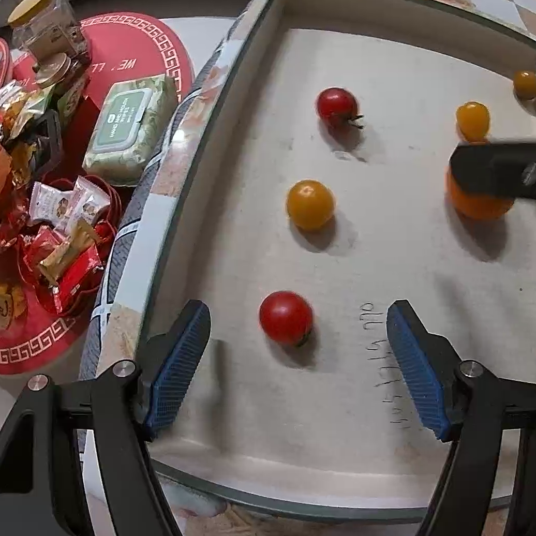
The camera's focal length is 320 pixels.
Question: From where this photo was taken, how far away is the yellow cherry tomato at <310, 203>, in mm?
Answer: 133 mm

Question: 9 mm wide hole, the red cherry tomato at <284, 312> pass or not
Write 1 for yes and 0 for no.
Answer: 0

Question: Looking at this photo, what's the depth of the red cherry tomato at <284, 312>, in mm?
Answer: 117 mm

